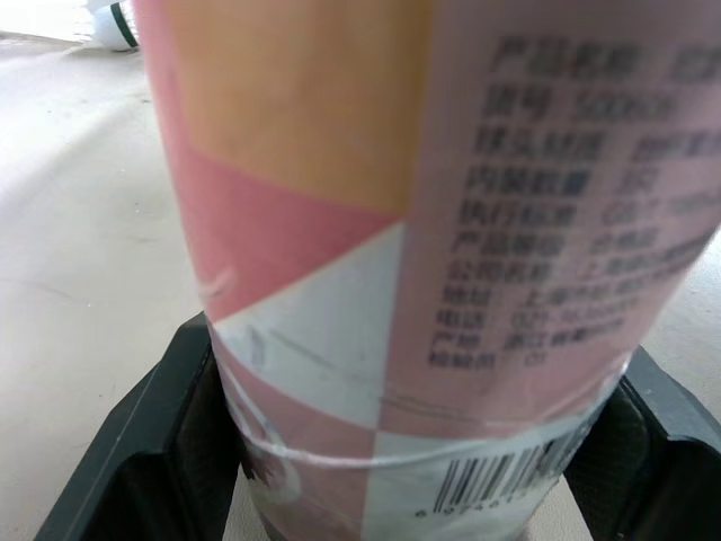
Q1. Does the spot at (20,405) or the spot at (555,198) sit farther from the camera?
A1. the spot at (20,405)

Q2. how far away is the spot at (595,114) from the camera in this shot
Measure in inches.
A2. ~1.5 in

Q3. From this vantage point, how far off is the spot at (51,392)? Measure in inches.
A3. ~3.8 in

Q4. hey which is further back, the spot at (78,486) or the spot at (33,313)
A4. the spot at (33,313)

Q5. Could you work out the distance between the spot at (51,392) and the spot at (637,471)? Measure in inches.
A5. ~4.4 in

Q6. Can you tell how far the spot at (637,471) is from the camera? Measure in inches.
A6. ~2.4 in

